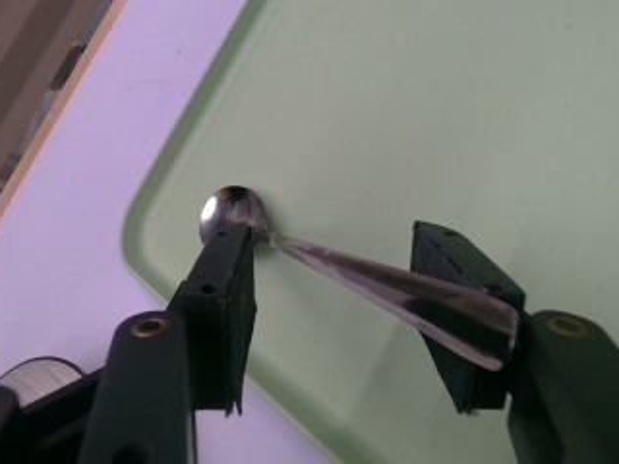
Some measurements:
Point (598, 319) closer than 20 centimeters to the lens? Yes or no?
yes
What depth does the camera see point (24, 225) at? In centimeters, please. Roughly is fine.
34
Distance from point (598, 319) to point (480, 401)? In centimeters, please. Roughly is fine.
7
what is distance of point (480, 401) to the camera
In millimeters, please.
78
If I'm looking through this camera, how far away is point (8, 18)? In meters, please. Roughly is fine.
1.12
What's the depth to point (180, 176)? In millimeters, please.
244
